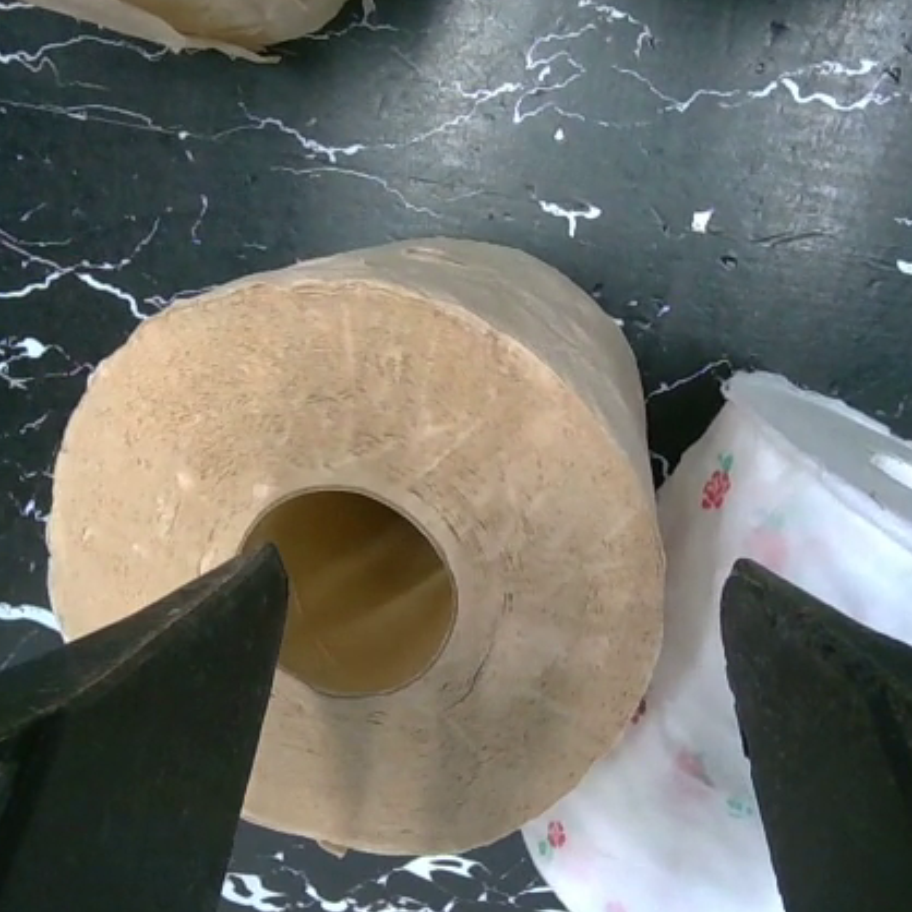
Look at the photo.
To avoid the tan roll @ 415,415, the gripper should sidestep right.
Measured against the tan roll @ 415,415, the loose-sheet roll @ 797,485 falls to the right in the image.
